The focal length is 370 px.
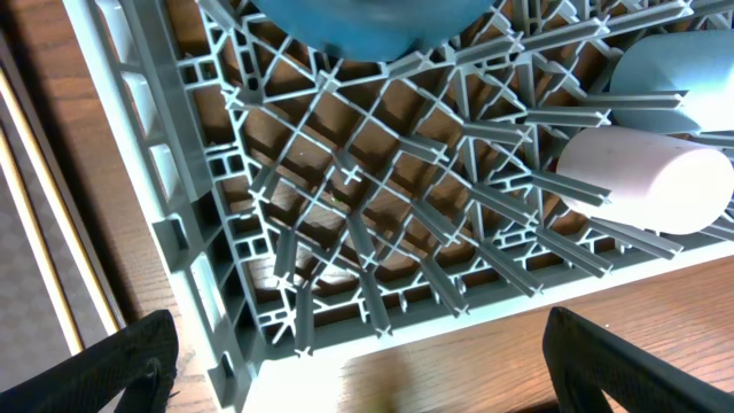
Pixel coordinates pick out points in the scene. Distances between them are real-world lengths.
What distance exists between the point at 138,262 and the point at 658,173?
0.376 metres

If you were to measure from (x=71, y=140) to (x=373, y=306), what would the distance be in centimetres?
24.9

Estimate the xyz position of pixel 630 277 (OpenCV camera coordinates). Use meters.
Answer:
(0.244, 0.066, 0.338)

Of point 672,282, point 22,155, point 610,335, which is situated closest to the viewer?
point 610,335

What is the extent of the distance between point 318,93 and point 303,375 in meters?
0.253

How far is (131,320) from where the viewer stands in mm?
309

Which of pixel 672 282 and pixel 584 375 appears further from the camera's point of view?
pixel 672 282

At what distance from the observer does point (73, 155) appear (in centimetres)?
27.0

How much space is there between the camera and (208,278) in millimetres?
240

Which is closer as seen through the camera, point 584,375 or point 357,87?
point 584,375

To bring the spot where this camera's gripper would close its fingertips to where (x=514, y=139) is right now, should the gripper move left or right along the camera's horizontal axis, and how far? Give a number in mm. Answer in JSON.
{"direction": "right", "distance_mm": 100}

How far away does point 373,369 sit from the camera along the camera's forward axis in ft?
1.175

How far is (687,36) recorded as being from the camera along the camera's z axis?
10.04 inches

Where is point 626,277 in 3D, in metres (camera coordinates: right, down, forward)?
(0.241, 0.066, 0.337)

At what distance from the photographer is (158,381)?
8.7cm

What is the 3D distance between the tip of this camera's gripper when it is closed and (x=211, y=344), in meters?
0.162

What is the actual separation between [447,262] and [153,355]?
282 mm

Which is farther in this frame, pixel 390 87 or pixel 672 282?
pixel 672 282

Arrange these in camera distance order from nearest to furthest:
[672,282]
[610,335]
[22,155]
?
1. [610,335]
2. [22,155]
3. [672,282]

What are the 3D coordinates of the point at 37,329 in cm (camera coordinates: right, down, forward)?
(-26.2, 10.0, 29.6)

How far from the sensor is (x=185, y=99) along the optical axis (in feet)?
0.844

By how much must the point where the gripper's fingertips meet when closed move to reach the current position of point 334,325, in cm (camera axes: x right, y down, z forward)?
(-2.6, 7.3, 23.9)

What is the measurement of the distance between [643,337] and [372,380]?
301 mm

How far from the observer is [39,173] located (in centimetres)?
26.5

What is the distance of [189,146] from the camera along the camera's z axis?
9.92 inches

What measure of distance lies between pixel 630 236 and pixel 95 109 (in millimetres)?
416

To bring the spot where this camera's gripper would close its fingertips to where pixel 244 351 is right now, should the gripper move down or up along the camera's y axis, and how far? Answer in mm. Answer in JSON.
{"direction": "down", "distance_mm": 77}
